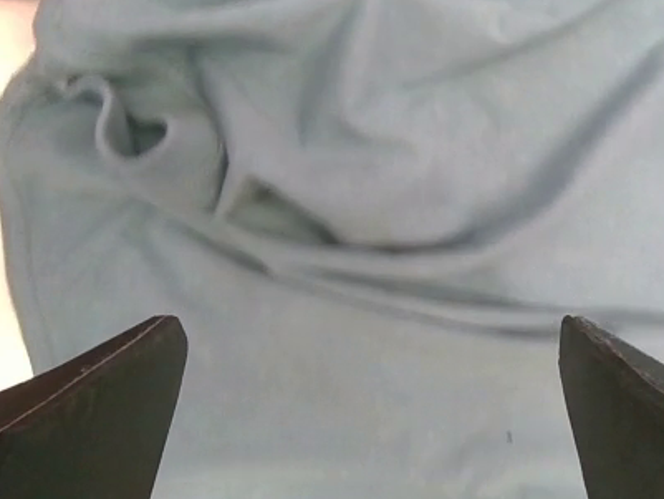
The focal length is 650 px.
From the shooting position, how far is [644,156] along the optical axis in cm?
28.1

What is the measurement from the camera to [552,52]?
0.879 ft

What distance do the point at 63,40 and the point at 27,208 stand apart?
6.1 centimetres

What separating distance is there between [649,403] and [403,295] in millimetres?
180

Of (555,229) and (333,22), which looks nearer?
(333,22)

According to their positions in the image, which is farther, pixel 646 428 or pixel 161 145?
pixel 161 145

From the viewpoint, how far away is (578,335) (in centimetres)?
12.8

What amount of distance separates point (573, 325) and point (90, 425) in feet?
0.308

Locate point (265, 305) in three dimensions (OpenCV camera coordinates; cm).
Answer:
(-2.6, 2.2, 26.2)

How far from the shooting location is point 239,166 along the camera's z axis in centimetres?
25.4

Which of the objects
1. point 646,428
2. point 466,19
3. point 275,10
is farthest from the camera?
point 466,19

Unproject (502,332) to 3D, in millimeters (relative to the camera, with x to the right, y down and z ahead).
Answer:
(75, 36, 280)

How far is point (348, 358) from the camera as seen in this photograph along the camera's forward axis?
270mm

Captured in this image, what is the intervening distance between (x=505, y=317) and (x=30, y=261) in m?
0.190

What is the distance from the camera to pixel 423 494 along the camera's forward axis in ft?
0.927

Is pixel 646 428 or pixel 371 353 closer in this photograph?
pixel 646 428

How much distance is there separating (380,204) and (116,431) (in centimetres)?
16.5

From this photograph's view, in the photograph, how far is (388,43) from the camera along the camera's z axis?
25.7cm

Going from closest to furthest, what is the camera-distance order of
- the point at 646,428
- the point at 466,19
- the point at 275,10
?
the point at 646,428 < the point at 275,10 < the point at 466,19

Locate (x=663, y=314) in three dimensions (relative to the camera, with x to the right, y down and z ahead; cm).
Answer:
(15.7, 3.1, 29.1)

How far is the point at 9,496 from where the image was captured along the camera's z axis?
0.287 ft

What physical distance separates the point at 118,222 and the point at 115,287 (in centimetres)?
2.4

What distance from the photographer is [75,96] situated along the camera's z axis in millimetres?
241
